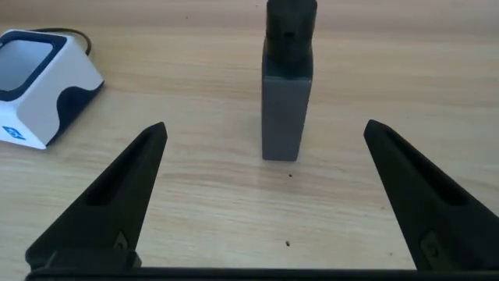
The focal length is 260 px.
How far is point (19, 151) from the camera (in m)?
0.263
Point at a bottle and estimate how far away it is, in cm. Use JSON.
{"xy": [288, 86], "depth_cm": 15.5}
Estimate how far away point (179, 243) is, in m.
0.206
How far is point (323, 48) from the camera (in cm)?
34.9
